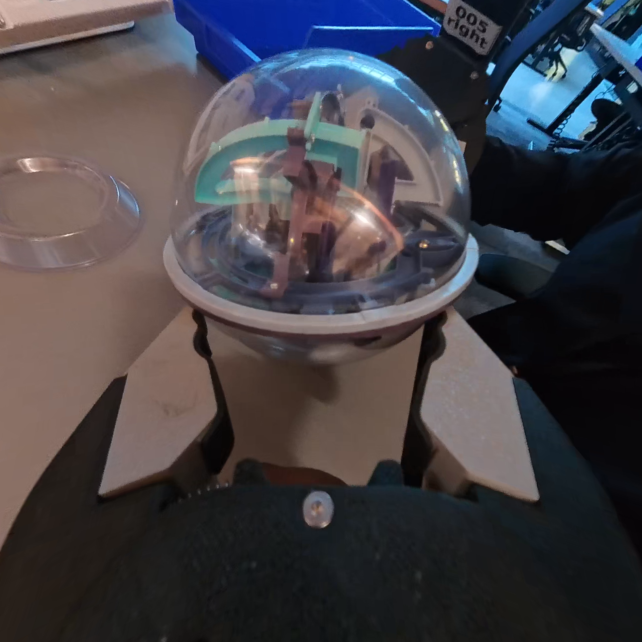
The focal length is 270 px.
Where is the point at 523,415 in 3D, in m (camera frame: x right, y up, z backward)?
(0.054, -0.025, -0.072)

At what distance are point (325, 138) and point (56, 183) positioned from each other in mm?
248

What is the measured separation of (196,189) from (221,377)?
0.402ft

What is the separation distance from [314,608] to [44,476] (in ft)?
0.205

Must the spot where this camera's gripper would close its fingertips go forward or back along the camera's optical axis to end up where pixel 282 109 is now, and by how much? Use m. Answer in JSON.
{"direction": "back", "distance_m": 0.048}

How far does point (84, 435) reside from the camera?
2.62 inches

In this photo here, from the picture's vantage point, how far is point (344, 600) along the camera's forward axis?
1.57 inches

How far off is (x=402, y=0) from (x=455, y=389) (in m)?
0.598

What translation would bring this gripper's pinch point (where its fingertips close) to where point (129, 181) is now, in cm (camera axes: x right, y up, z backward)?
(-17.0, 10.9, -8.8)

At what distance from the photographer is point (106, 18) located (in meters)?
0.274

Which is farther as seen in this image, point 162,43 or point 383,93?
point 162,43

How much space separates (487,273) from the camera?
446mm

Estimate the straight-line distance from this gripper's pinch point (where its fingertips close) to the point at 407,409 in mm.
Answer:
126

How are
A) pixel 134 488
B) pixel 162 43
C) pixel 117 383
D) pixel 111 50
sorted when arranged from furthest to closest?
pixel 162 43 → pixel 111 50 → pixel 117 383 → pixel 134 488

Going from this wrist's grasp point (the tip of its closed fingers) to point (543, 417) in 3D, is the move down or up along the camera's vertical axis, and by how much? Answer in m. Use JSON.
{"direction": "down", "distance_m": 0.040}

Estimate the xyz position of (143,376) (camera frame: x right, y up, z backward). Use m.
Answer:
(-0.055, -0.017, -0.083)

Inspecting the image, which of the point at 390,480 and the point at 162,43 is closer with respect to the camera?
the point at 390,480

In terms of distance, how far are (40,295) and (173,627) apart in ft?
0.736

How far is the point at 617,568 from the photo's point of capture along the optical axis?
4.6 centimetres

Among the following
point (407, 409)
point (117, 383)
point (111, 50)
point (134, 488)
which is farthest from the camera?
point (111, 50)

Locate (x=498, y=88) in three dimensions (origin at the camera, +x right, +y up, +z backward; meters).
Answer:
(1.024, 1.340, -1.554)

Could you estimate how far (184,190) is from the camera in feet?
0.364

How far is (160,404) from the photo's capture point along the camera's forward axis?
0.242ft

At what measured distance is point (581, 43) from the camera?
406.3cm

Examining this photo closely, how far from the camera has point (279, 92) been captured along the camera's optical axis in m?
0.105

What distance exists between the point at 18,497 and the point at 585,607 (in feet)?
0.708

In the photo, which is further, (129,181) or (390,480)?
(129,181)
